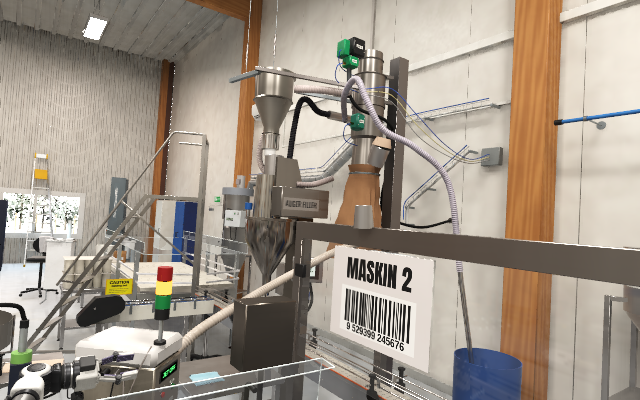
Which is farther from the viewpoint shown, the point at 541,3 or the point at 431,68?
the point at 431,68

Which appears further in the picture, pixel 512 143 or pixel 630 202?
pixel 512 143

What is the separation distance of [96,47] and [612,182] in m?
13.663

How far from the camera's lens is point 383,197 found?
3.680m

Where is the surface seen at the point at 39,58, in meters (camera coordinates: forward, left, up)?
(11.640, 7.911, 3.991)

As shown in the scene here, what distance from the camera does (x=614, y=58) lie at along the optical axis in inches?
132.56

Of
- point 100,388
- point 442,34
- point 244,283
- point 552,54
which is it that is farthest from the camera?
point 244,283

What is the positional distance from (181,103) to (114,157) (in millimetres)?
2651

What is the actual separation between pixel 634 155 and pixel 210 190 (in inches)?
349.75

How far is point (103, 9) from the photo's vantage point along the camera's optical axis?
33.626ft

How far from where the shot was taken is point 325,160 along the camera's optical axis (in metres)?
6.509

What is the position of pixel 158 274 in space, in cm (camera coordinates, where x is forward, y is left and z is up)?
(171.7, 67.2, -31.0)

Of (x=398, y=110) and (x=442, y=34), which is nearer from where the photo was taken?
(x=398, y=110)

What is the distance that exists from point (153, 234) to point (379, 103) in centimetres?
1150.0

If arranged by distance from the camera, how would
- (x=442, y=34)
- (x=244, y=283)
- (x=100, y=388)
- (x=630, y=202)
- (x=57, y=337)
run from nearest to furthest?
1. (x=100, y=388)
2. (x=630, y=202)
3. (x=442, y=34)
4. (x=57, y=337)
5. (x=244, y=283)

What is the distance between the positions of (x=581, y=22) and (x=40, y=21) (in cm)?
1284.3

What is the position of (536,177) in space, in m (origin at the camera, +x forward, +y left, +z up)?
(3.570, -1.873, 0.195)

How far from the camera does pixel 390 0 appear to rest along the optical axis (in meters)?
5.569

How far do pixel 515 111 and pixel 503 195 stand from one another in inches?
32.17

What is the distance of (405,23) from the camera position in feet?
17.422

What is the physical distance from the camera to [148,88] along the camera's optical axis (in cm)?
1336.9

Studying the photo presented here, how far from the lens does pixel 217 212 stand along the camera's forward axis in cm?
987.9

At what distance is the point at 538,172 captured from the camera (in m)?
3.560
